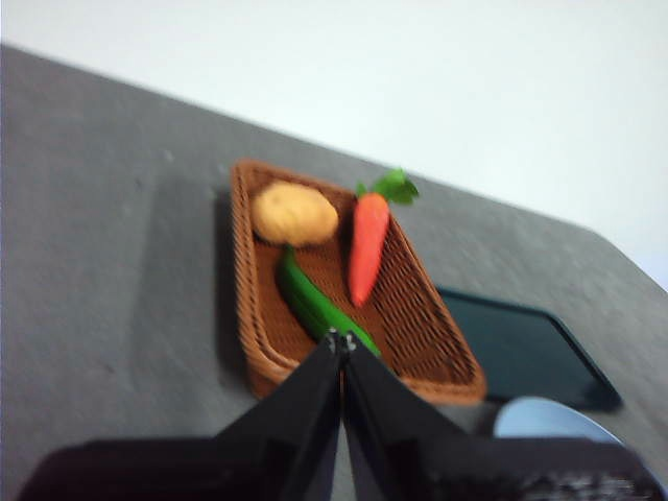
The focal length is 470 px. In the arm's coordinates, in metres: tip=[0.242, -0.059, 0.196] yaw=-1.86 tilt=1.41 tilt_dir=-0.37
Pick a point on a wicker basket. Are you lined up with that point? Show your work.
Wicker basket: at (252, 303)
Spot straight below the gripper: below the picture
Error right in the picture ~ -0.011 m
Error up in the picture ~ 0.160 m
Picture right, in the arm's axes = (cos(yaw), sin(yaw)) = (cos(-1.86), sin(-1.86)) = (-0.285, -0.958)
Picture up, in the arm's axes = (-sin(yaw), cos(yaw)) = (0.958, -0.285)
Move = error right * picture right + error up * picture up = -0.011 * (-0.285, -0.958) + 0.160 * (0.958, -0.285) = (0.156, -0.035) m
Target = tip + move = (0.242, -0.059) + (0.156, -0.035) = (0.398, -0.094) m
Length of the move = sqrt(0.156**2 + (-0.035)**2) = 0.160 m
Lined up (within 0.02 m)? 0.160 >= 0.02, so no
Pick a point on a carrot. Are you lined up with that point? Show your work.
Carrot: at (365, 243)
Spot straight below the gripper: below the picture
Error right in the picture ~ 0.087 m
Error up in the picture ~ 0.325 m
Picture right, in the arm's axes = (cos(yaw), sin(yaw)) = (cos(-1.86), sin(-1.86)) = (-0.285, -0.958)
Picture up, in the arm's axes = (-sin(yaw), cos(yaw)) = (0.958, -0.285)
Move = error right * picture right + error up * picture up = 0.087 * (-0.285, -0.958) + 0.325 * (0.958, -0.285) = (0.287, -0.176) m
Target = tip + move = (0.242, -0.059) + (0.287, -0.176) = (0.529, -0.235) m
Length of the move = sqrt(0.287**2 + (-0.176)**2) = 0.337 m
Lined up (within 0.02 m)? 0.337 >= 0.02, so no
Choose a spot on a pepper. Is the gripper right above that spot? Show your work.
Pepper: at (310, 301)
Spot straight below the gripper: below the picture
Error right in the picture ~ 0.038 m
Error up in the picture ~ 0.219 m
Picture right, in the arm's axes = (cos(yaw), sin(yaw)) = (cos(-1.86), sin(-1.86)) = (-0.285, -0.958)
Picture up, in the arm's axes = (-sin(yaw), cos(yaw)) = (0.958, -0.285)
Move = error right * picture right + error up * picture up = 0.038 * (-0.285, -0.958) + 0.219 * (0.958, -0.285) = (0.199, -0.099) m
Target = tip + move = (0.242, -0.059) + (0.199, -0.099) = (0.441, -0.158) m
Length of the move = sqrt(0.199**2 + (-0.099)**2) = 0.222 m
Lined up (within 0.02 m)? 0.222 >= 0.02, so no
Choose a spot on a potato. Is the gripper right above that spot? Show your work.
Potato: at (294, 214)
Spot straight below the gripper: below the picture
Error right in the picture ~ 0.007 m
Error up in the picture ~ 0.317 m
Picture right, in the arm's axes = (cos(yaw), sin(yaw)) = (cos(-1.86), sin(-1.86)) = (-0.285, -0.958)
Picture up, in the arm's axes = (-sin(yaw), cos(yaw)) = (0.958, -0.285)
Move = error right * picture right + error up * picture up = 0.007 * (-0.285, -0.958) + 0.317 * (0.958, -0.285) = (0.302, -0.097) m
Target = tip + move = (0.242, -0.059) + (0.302, -0.097) = (0.544, -0.156) m
Length of the move = sqrt(0.302**2 + (-0.097)**2) = 0.317 m
Lined up (within 0.02 m)? 0.317 >= 0.02, so no
